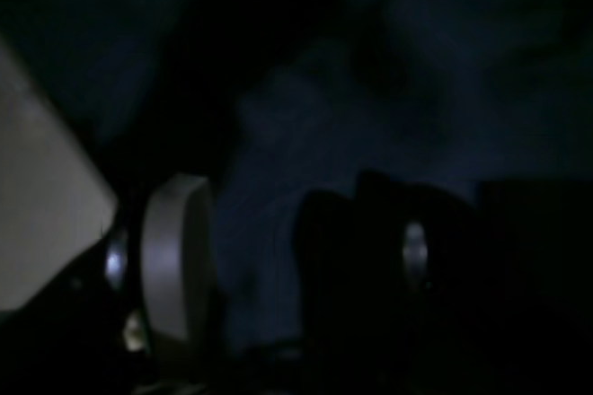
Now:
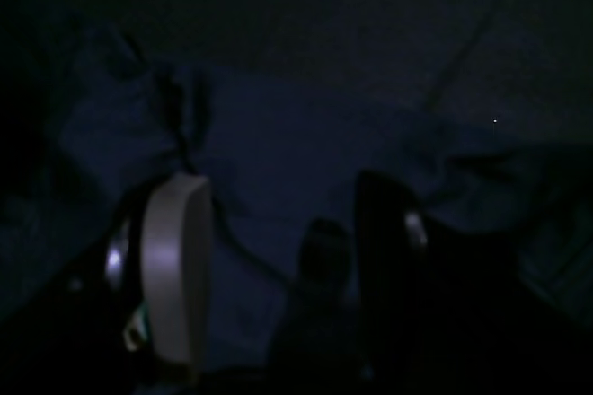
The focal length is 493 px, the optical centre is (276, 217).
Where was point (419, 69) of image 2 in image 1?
out of view
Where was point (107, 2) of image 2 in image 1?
out of view
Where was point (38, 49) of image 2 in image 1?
out of view
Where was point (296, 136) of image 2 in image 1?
out of view
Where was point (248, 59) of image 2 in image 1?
out of view
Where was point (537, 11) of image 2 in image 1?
out of view
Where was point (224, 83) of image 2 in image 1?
out of view
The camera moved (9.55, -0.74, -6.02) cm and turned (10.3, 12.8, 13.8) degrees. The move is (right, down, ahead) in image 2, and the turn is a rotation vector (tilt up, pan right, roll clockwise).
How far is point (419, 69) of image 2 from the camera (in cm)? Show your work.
In image 1: out of view, so can't triangulate
Depth by eye ≈ 26.8 cm
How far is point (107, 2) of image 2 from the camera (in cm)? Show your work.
In image 1: out of view, so can't triangulate
Depth by eye ≈ 30.1 cm
